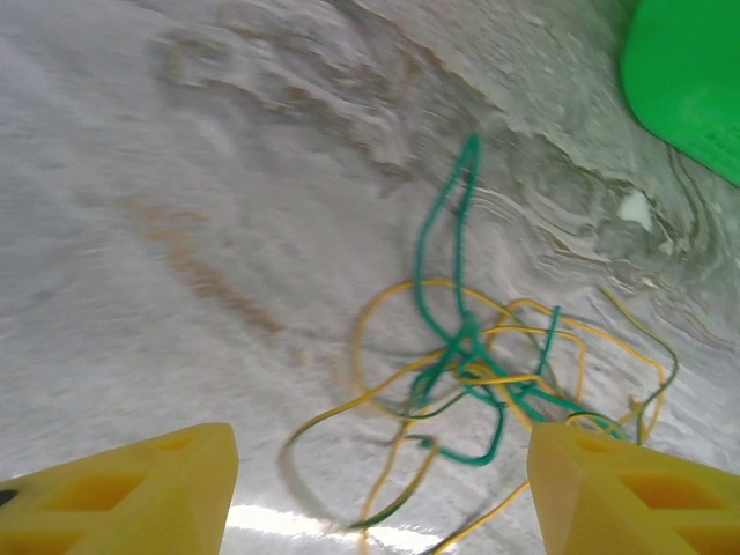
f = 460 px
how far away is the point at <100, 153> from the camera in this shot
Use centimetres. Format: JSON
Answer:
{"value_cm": 15.5}
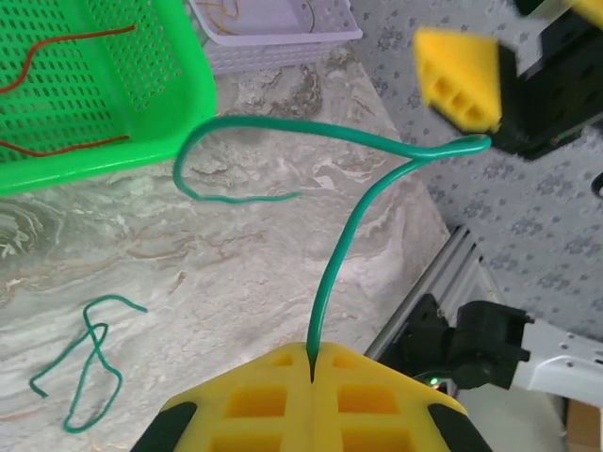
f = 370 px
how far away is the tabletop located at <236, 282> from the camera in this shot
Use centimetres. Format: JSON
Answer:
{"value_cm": 36.3}
